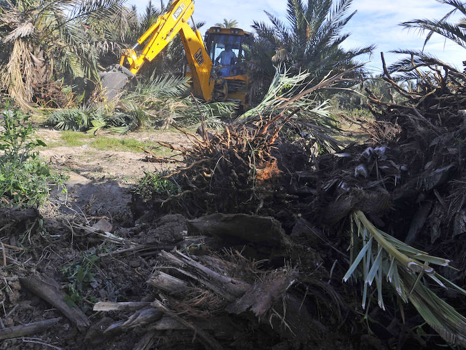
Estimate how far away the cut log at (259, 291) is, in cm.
211.5
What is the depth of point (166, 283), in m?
2.305
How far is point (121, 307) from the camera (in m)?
2.334
